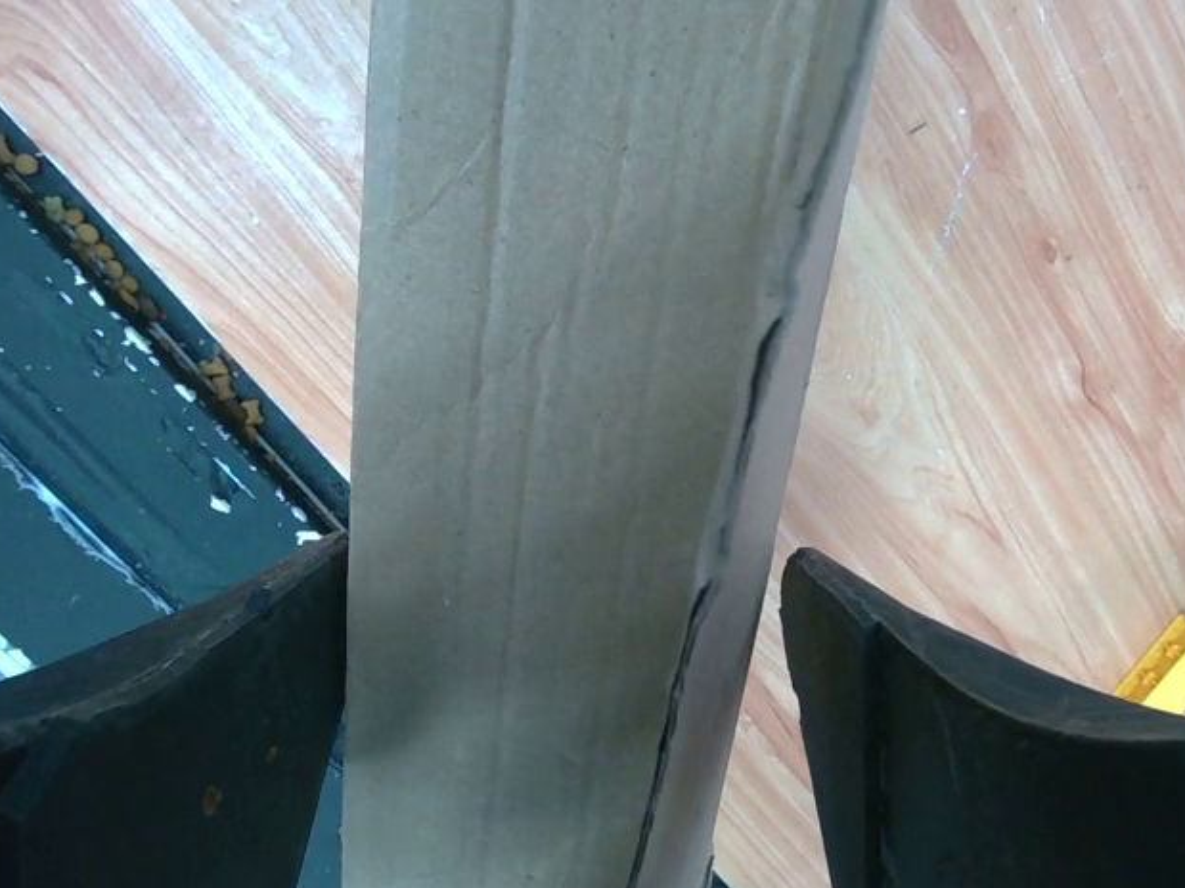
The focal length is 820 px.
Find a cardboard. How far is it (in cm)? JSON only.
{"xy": [607, 167], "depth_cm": 9.9}
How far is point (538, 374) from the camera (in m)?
0.107
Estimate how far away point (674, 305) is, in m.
0.103
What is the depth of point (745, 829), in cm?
37.0
